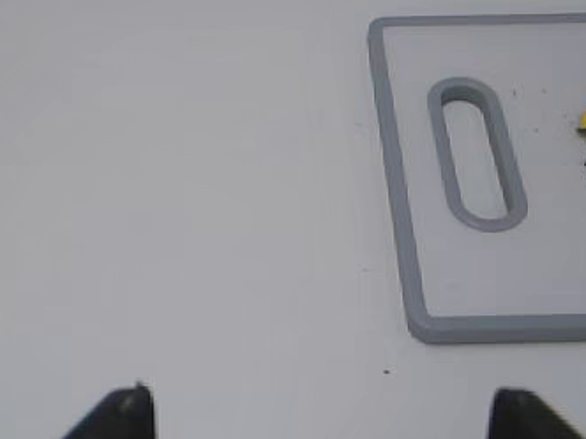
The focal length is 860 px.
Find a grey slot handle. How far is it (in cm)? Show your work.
Location: (468, 90)
Opposite edges: (440, 164), (510, 145)
Apparent size = √((510 − 440)² + (164 − 145)²) = 73 px
Real size ≈ 4.0 cm
Distance from the camera = focal length × real size ÷ apparent size = 860 × 4.0 ÷ 73 = 47.1 cm
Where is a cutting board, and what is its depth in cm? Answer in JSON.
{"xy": [539, 231], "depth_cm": 42.6}
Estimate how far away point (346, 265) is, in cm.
41.6
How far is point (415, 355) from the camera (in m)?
0.39
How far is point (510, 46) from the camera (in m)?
0.52
